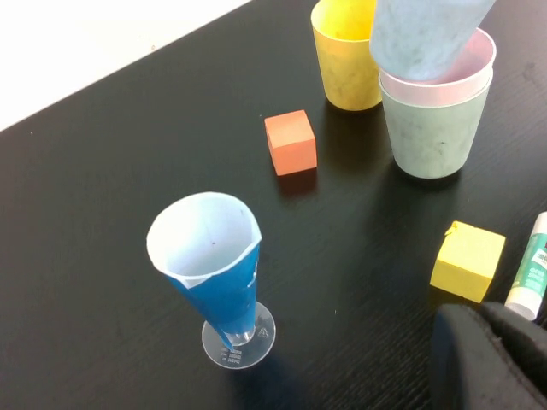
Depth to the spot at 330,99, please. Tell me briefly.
About 525mm.

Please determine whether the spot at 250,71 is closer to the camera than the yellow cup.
no

